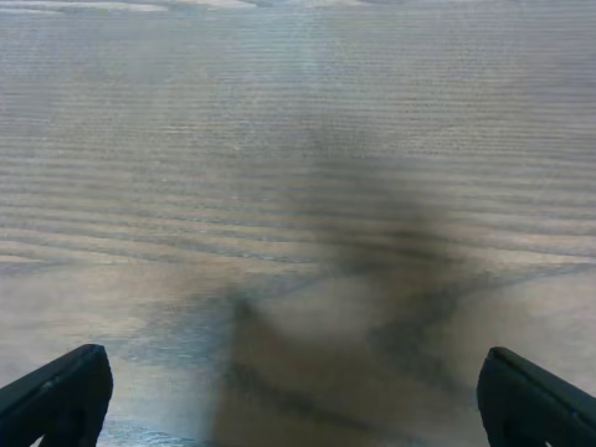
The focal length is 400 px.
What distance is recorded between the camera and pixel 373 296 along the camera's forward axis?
18.1cm

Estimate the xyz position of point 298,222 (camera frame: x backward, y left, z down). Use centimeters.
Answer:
(-19.8, 0.0, 0.0)

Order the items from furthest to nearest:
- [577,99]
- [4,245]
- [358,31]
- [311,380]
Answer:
1. [358,31]
2. [577,99]
3. [4,245]
4. [311,380]

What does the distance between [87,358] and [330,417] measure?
0.107 meters

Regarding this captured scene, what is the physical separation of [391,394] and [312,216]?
8.7 cm

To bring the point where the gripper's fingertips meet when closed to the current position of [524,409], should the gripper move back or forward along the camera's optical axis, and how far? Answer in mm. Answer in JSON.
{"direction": "back", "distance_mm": 18}

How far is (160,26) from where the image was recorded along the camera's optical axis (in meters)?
0.262

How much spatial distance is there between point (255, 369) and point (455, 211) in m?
0.119

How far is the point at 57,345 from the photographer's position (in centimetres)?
17.7

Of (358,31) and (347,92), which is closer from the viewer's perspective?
(347,92)

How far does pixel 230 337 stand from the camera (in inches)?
6.91

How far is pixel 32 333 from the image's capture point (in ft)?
0.588

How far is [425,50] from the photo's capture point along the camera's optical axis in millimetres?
244

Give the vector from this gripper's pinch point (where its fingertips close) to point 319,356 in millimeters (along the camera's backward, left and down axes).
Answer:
(-76, -12, 23)

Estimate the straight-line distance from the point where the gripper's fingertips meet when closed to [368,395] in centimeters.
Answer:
8.4

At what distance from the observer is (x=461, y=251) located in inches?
7.42

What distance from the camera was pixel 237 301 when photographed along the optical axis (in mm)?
182

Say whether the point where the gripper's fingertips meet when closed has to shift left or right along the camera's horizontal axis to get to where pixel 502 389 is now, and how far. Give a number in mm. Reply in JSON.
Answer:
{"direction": "right", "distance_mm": 46}

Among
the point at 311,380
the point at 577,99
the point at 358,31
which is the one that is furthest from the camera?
the point at 358,31

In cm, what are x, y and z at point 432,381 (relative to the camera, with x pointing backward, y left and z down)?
(-16.5, -5.5, 6.5)

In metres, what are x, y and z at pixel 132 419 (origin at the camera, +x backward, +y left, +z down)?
(-0.163, 0.068, 0.080)

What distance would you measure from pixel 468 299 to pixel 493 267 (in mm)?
20

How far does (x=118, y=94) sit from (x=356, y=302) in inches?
7.23

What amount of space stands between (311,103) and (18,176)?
0.547ft

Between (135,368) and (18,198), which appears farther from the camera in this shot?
(18,198)

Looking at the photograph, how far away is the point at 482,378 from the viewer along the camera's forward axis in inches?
3.74
